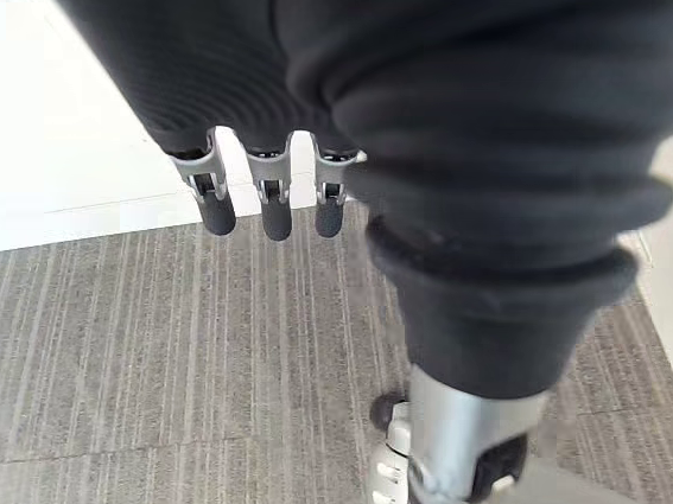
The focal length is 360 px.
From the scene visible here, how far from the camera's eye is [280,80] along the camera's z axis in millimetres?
66

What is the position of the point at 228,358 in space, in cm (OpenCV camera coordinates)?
(-18.4, 18.3, 62.6)

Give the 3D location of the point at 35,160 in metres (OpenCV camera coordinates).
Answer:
(-0.444, -0.135, 0.561)

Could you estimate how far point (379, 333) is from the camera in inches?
23.52

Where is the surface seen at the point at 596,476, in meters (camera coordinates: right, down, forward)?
(0.330, 0.285, 0.432)

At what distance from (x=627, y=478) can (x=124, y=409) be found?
745 mm

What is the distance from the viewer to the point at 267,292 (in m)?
0.661

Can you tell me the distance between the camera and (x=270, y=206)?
0.186 meters

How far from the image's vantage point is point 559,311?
0.065 metres

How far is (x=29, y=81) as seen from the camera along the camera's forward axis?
43.6cm

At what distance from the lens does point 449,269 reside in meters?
0.066

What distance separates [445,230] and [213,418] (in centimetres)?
63.4

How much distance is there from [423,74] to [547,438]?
22.19 inches

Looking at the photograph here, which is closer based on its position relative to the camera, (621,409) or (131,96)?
(131,96)

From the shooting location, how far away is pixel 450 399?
84mm

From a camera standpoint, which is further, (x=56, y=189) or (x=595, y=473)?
(x=56, y=189)

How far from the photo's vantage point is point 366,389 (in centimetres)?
56.9

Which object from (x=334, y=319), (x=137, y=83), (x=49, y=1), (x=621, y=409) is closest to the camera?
(x=137, y=83)

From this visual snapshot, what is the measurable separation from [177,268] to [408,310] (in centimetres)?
70.7

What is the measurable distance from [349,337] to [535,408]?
52.7 centimetres

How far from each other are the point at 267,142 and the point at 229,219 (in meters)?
0.106

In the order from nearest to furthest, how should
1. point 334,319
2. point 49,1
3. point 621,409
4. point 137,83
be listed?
1. point 137,83
2. point 49,1
3. point 621,409
4. point 334,319
